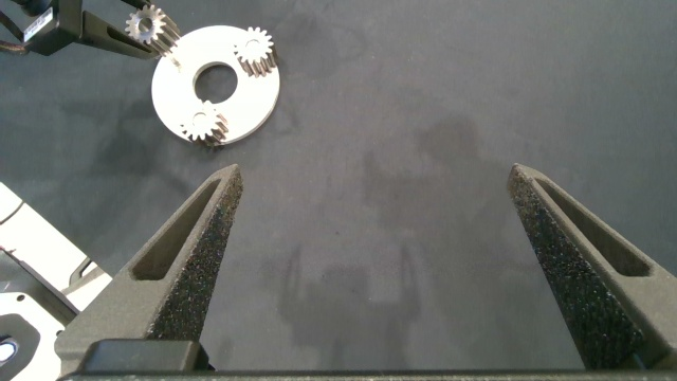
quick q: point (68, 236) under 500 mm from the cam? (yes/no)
yes
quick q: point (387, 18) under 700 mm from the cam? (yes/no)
yes
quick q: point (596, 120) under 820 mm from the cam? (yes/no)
yes
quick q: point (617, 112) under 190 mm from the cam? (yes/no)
no
